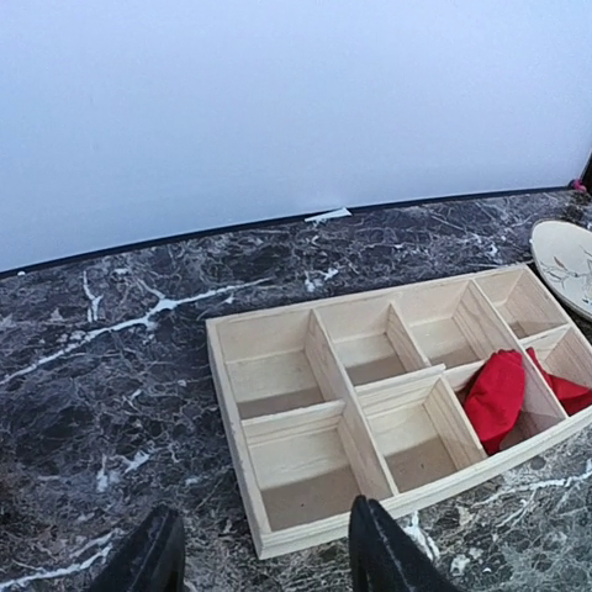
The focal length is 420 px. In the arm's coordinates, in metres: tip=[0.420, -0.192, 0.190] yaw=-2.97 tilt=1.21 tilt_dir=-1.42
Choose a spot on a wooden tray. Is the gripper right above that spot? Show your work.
Wooden tray: pixel (343, 389)
Spot straight below the gripper: (250, 591)
Error right in the image ≈ 0.060 m
Error up in the image ≈ 0.122 m
Image right, in the arm's axes = (cos(yaw), sin(yaw)) = (cos(-2.97), sin(-2.97)) = (-0.985, -0.171)
Image up, in the arm's axes = (-sin(yaw), cos(yaw)) = (0.171, -0.985)
Move = error right × image right + error up × image up = 0.060 × (-0.985, -0.171) + 0.122 × (0.171, -0.985) = (-0.038, -0.130) m
Goal = tip + move = (0.420, -0.192) + (-0.038, -0.130) = (0.382, -0.322) m
Length of the move = √((-0.038)² + (-0.130)²) = 0.135 m
Lined up (within 0.02 m)? 0.135 ≥ 0.02, so no
